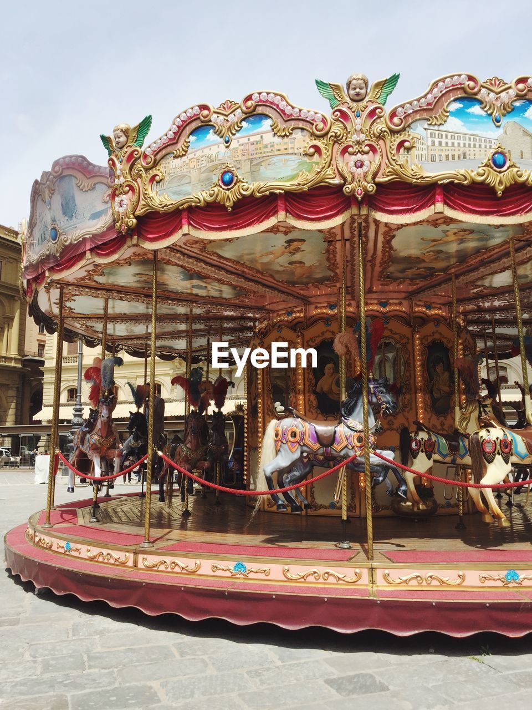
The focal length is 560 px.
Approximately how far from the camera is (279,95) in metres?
5.30

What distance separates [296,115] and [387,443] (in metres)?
5.55

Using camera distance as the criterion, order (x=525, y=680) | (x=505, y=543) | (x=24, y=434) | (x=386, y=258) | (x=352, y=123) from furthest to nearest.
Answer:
(x=24, y=434) > (x=386, y=258) > (x=505, y=543) > (x=352, y=123) > (x=525, y=680)

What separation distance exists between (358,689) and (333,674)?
0.30m

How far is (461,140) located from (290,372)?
5.17m

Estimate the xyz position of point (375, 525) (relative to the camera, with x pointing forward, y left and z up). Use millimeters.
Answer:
(7703, -1511, -2352)

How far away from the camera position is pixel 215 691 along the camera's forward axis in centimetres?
391

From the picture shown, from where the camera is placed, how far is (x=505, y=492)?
11.5 meters

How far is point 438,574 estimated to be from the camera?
15.9 feet

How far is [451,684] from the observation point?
3.99m

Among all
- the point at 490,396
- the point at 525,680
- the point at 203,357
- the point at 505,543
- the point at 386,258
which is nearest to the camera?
the point at 525,680

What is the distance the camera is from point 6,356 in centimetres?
4469

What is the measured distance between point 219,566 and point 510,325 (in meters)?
9.47

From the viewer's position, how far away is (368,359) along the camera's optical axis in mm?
7070

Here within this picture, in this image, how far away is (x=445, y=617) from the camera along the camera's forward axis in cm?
461

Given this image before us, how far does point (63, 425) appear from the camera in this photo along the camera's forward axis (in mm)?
29141

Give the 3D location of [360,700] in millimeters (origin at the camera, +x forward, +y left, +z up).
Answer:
(3732, -632, -2311)

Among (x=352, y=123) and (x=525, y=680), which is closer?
(x=525, y=680)

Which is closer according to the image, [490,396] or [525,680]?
[525,680]

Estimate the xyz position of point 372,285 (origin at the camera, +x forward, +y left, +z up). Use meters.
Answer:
(9.32, -1.77, 1.15)

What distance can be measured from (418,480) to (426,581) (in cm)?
388

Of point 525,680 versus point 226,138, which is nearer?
point 525,680

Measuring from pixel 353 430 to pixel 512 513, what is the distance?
3947 mm
